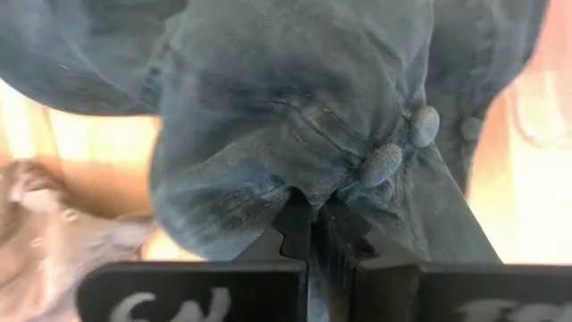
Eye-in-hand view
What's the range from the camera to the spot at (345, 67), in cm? about 9.1 cm
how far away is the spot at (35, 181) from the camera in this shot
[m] about 0.216 m
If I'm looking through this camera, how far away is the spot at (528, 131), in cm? about 21.5 cm
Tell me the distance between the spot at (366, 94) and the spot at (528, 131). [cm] about 19.8 cm
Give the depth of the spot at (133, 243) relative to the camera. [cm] about 23.6 cm
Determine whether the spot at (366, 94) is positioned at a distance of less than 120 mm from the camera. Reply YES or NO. YES
